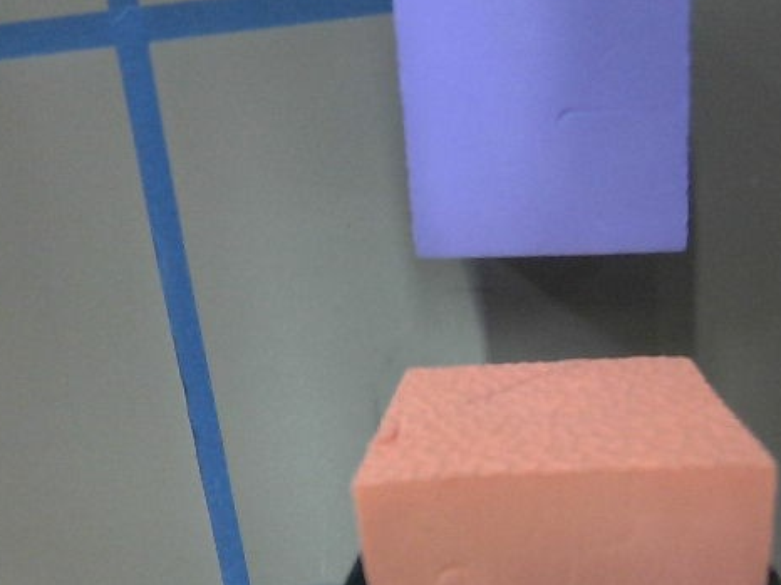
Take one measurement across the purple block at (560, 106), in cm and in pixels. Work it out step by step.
Actual span ≈ 6.0 cm
Endpoints: (402, 111), (688, 103)
Span in pixels = sqrt((688 - 402)^2 + (111 - 103)^2) = 286 px
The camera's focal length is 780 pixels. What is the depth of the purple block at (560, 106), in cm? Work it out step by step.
Depth = focal length * actual span / span in pixels = 780 * 6.0 / 286 = 16.4 cm
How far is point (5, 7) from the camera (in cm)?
23.0
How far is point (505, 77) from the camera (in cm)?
16.3
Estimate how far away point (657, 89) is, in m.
0.160
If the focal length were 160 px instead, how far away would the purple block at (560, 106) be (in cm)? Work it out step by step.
Depth = focal length * actual span / span in pixels = 160 * 6.0 / 286 = 3.4 cm
